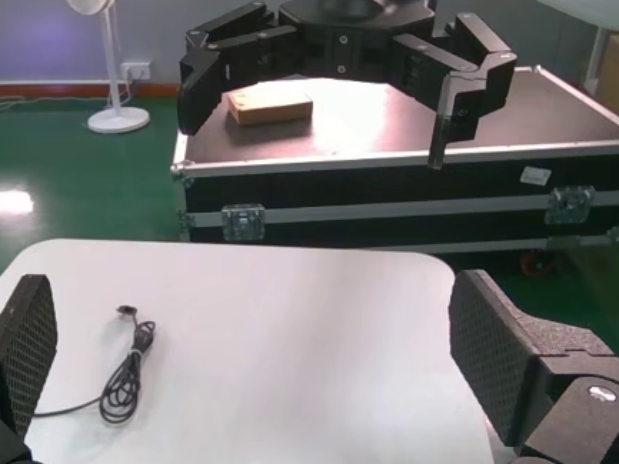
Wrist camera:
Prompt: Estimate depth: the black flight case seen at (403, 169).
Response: 178.3 centimetres.

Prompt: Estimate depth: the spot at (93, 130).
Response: 313.4 centimetres.

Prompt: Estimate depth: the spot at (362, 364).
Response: 79.8 centimetres.

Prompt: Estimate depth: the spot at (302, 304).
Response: 89.5 centimetres.

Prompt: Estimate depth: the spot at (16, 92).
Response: 343.3 centimetres.

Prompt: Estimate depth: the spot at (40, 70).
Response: 338.6 centimetres.

